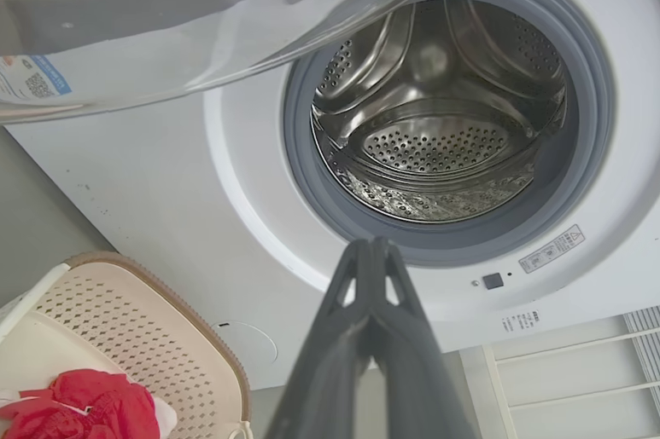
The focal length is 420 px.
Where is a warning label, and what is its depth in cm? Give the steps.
Position in the image: (569, 239)
Opposite edges: (524, 268), (581, 231)
Span in pixels = sqrt((581 - 524)**2 + (268 - 231)**2) = 68 px
True span ~ 8.1 cm
Distance from the camera = focal length * true span / span in pixels = 420 * 8.1 / 68 = 50.0 cm
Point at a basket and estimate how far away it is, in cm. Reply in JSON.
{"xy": [98, 318], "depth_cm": 50.0}
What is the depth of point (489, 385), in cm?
209.7
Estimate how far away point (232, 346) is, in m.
0.661
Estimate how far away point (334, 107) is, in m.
0.842
